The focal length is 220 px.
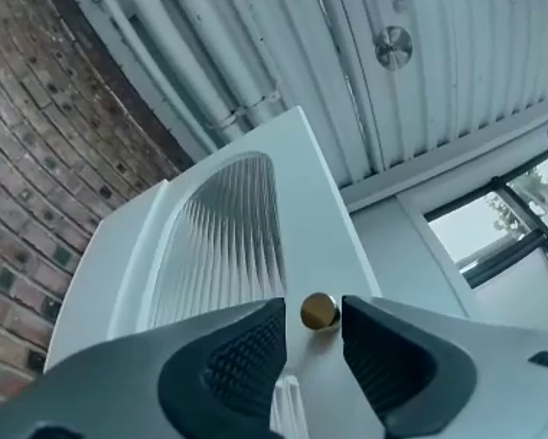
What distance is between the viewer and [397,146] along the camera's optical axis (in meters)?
1.498

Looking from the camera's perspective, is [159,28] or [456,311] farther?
[456,311]

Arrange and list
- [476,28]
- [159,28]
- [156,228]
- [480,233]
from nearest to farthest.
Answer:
[156,228] → [159,28] → [476,28] → [480,233]

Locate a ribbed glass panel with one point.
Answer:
[215, 250]

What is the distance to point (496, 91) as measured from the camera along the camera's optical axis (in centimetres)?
104.8

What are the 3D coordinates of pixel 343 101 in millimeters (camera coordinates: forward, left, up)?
(1260, -446, 776)

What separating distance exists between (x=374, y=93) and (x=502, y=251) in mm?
1554

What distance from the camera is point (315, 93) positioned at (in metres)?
1.209

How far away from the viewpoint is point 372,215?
63.02 inches

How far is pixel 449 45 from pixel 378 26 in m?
0.562

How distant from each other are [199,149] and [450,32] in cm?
173.8

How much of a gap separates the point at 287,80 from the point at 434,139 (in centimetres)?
130.6

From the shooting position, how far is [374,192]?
1.581 metres

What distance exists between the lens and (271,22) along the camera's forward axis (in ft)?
2.907

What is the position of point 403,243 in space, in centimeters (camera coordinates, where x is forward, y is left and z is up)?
(135.1, -88.4, -18.3)

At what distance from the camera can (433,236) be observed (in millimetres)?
1255

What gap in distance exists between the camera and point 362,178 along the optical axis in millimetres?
1721

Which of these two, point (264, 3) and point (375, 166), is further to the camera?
point (375, 166)
